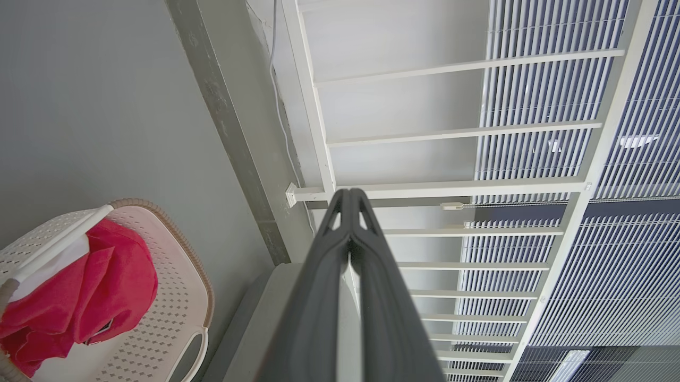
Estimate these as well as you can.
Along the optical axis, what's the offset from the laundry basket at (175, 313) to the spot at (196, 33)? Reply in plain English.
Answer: The depth of the spot at (196, 33) minus the depth of the laundry basket at (175, 313) comes out to 0.134 m.
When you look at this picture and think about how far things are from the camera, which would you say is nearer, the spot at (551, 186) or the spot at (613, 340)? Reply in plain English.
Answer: Between the spot at (551, 186) and the spot at (613, 340), the one more in the foreground is the spot at (551, 186).
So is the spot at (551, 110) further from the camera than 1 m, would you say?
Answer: No.
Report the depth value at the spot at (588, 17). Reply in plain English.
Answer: The distance between the camera and the spot at (588, 17) comes out to 0.613 m.
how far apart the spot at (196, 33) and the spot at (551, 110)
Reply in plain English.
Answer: The straight-line distance between the spot at (196, 33) and the spot at (551, 110) is 0.954 m.
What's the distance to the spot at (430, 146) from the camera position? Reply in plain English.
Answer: The camera sees the spot at (430, 146) at a depth of 1.048 m.
